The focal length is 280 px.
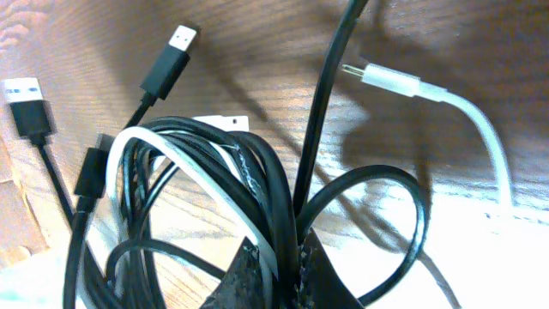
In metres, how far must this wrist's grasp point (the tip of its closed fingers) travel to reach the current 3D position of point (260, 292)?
0.028

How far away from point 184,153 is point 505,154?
0.313 ft

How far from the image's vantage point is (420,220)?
101 mm

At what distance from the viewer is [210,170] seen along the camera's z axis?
8.3 centimetres

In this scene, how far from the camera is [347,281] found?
13.4 cm

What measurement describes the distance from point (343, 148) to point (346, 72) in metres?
0.030

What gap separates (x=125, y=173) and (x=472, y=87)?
0.124 m

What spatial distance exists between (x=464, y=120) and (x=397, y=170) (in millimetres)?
25

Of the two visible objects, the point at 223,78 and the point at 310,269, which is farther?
the point at 223,78

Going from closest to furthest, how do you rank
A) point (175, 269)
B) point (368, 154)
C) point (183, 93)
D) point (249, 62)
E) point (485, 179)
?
point (485, 179)
point (368, 154)
point (249, 62)
point (183, 93)
point (175, 269)

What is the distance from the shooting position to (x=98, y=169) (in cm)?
11.7

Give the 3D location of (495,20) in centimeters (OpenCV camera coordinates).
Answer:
(6.0, -3.5, 7.3)

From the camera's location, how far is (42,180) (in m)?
0.534

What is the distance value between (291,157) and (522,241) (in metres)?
0.086

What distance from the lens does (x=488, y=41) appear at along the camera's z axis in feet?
0.248

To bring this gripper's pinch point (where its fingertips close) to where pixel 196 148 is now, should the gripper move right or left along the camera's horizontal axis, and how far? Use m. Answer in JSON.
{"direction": "left", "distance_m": 0.024}

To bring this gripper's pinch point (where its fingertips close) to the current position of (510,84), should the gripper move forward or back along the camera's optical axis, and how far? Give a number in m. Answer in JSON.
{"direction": "back", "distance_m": 0.019}

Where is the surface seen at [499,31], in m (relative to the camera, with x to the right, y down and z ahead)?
(0.061, -0.033, 0.074)

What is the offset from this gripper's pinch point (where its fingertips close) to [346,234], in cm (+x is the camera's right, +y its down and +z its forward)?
(3.4, 0.2, 3.1)

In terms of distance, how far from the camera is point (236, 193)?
0.264ft

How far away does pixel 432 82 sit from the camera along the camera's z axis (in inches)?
3.41

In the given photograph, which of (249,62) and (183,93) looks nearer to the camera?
(249,62)

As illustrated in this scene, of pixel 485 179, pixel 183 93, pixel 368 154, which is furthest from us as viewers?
pixel 183 93

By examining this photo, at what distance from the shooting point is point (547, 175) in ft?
0.251

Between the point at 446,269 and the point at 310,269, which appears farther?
the point at 446,269

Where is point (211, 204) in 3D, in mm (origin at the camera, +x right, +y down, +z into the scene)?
(-41, 35, 188)
